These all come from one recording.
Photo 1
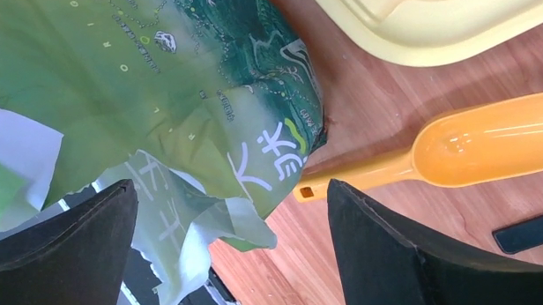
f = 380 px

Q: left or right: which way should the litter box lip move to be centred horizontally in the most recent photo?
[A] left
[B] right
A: [A] left
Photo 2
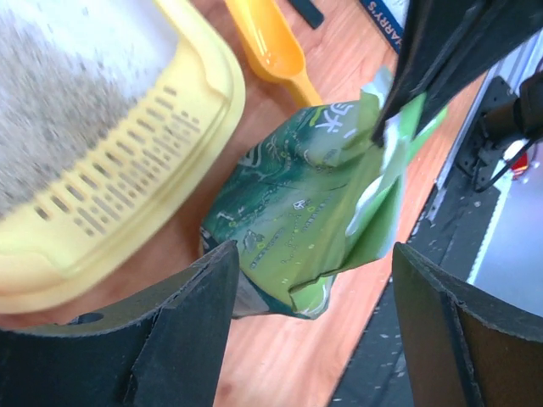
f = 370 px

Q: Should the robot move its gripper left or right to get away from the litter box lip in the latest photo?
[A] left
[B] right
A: [B] right
